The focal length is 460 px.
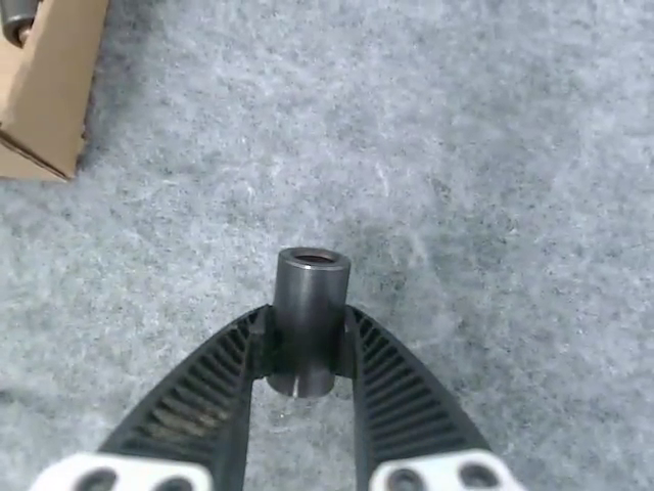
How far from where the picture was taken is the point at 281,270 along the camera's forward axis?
122 mm

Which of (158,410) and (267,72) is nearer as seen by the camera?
(158,410)

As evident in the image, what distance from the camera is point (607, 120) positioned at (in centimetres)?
17.7

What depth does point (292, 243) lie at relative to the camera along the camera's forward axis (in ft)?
0.546

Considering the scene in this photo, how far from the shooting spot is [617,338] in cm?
16.1

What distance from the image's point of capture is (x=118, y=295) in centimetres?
16.2

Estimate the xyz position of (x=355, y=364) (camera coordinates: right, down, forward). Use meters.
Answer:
(0.008, 0.029, 0.110)

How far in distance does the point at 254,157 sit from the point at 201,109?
27 millimetres

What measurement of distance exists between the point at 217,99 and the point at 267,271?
0.223 feet

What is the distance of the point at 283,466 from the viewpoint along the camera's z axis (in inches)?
5.99

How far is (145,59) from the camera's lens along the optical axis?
0.177 m

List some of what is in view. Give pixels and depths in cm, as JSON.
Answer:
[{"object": "dark sleeve", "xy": [314, 289], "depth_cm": 11.8}]

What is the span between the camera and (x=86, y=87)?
16.9 centimetres

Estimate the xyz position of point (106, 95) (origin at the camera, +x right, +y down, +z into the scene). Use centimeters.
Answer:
(-8.1, -5.5, 17.4)

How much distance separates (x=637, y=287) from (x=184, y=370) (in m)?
0.156

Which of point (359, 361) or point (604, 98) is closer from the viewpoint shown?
point (359, 361)

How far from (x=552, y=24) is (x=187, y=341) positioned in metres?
0.184

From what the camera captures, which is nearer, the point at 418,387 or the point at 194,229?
the point at 418,387
